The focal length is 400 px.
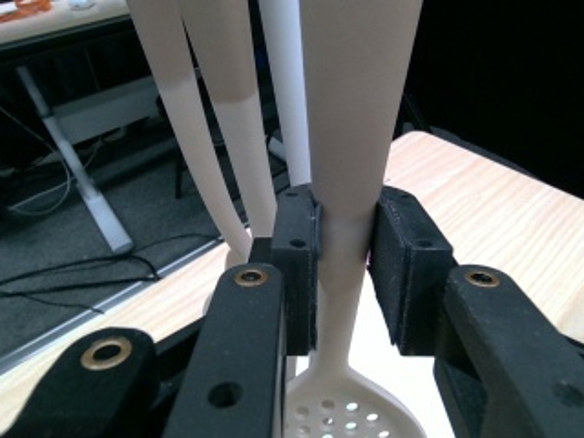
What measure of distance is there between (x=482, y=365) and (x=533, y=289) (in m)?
0.416

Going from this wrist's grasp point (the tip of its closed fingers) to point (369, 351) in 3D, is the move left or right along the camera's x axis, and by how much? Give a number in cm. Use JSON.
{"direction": "right", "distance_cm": 5.5}

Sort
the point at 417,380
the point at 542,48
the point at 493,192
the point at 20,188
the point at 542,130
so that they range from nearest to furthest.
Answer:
the point at 417,380, the point at 493,192, the point at 542,48, the point at 542,130, the point at 20,188

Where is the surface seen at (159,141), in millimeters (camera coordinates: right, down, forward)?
(-645, -380, 1986)

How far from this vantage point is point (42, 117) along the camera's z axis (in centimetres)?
139.9

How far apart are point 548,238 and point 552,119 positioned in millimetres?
983

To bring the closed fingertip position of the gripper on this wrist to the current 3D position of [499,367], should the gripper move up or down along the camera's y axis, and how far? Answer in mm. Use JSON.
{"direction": "down", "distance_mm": 19}

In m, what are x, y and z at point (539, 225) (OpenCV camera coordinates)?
(0.306, 0.008, 0.470)

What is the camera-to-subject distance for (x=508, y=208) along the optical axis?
49.7 centimetres

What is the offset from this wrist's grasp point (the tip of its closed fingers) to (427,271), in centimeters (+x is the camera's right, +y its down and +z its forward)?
(1.1, 0.9, -3.1)

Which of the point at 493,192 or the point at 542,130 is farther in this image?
the point at 542,130

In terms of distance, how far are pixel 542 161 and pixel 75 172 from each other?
1709 millimetres

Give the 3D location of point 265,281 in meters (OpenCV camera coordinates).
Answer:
(-0.005, 0.012, 0.074)

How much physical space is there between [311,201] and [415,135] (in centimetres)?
59.8

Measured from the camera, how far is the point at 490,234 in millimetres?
468

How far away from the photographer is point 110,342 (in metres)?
0.063

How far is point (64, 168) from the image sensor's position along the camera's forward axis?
1.870 meters

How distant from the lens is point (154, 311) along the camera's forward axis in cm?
43.8

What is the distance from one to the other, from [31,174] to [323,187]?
2137 mm

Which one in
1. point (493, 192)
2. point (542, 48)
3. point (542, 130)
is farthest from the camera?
point (542, 130)

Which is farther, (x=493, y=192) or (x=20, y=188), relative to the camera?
(x=20, y=188)

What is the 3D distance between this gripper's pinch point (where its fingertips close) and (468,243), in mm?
401

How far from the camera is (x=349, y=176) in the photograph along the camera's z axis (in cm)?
9.0

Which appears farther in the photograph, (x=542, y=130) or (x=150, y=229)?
(x=150, y=229)

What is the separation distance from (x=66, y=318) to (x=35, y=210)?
0.639 m

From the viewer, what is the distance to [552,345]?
5.6 cm

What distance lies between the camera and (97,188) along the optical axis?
174.0 centimetres
